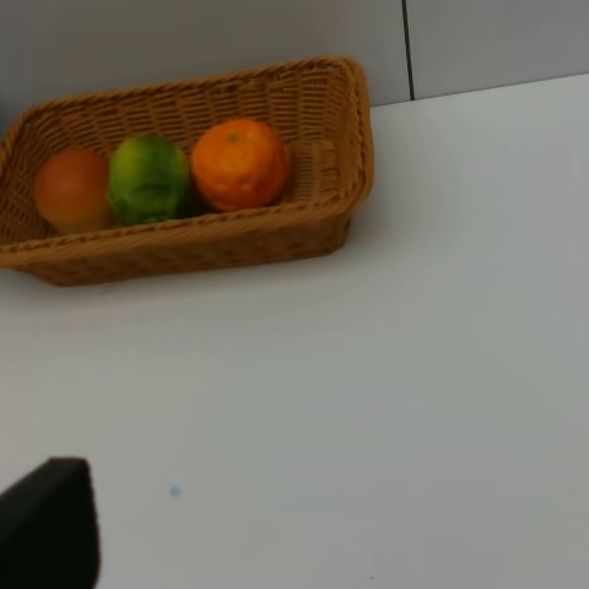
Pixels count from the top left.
With 25 in more along my pointing direction, would I still be short of the tan basket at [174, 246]? -> no
The gripper needs to line up with the tan basket; what side-to-side move does that take? Reply in plain English. -> The left/right gap between the gripper fingers and the tan basket measures 4.7 in left.
